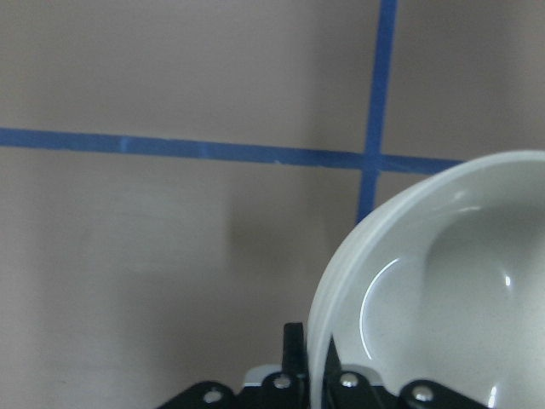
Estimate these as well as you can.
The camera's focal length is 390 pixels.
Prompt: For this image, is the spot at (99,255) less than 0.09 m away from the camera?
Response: No

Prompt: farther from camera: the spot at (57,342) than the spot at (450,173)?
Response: Yes

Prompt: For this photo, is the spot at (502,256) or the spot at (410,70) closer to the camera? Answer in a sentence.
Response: The closer one is the spot at (502,256).

